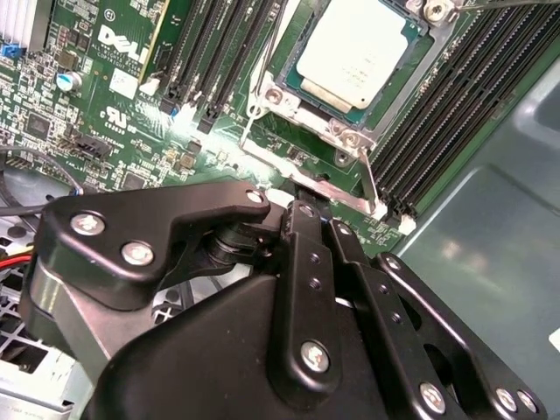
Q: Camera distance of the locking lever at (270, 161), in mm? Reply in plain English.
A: The depth of the locking lever at (270, 161) is 194 mm.
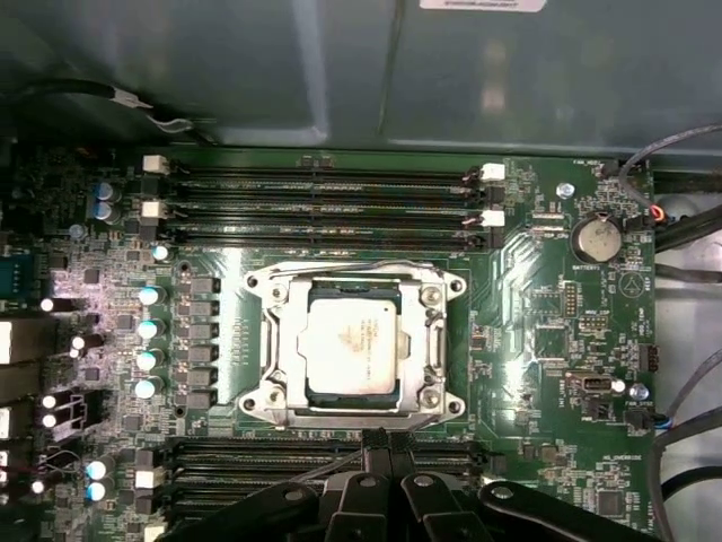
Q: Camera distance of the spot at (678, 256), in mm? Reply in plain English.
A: The depth of the spot at (678, 256) is 229 mm.
